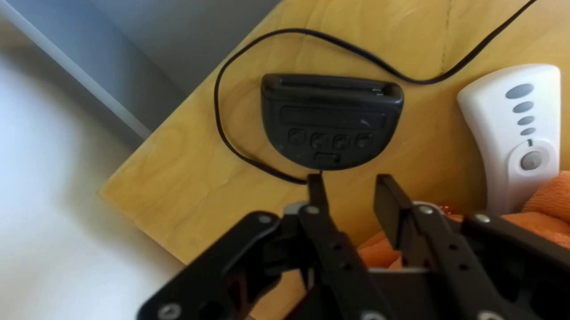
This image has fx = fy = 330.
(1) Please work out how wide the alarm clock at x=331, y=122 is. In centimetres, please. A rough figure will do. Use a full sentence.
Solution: The width across the alarm clock at x=331, y=122 works out to 9 cm.
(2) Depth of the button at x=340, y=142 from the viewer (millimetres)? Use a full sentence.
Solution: In this image, the depth of the button at x=340, y=142 is roughly 223 mm.
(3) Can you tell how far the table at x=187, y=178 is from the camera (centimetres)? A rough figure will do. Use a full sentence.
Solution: The z-distance from the camera to the table at x=187, y=178 is 28 cm.
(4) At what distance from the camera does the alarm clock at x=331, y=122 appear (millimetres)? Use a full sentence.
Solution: The alarm clock at x=331, y=122 appears at a camera distance of 219 mm.
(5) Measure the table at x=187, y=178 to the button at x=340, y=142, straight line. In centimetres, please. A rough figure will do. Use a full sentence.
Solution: The distance separating the table at x=187, y=178 and the button at x=340, y=142 is roughly 14 cm.
